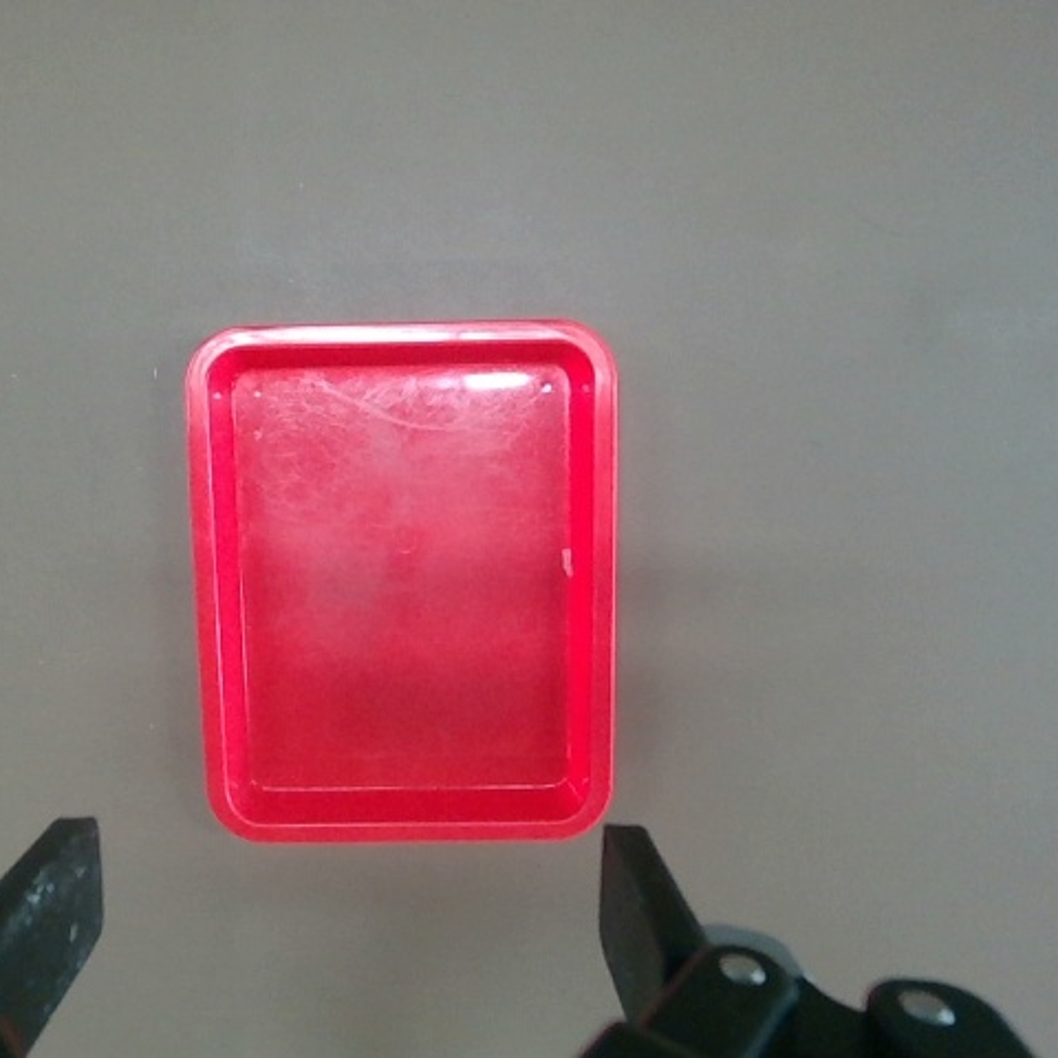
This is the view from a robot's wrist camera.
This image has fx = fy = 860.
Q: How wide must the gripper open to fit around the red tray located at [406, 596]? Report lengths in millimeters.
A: 267 millimeters.
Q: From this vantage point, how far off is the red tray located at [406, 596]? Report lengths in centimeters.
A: 57.1 centimeters.
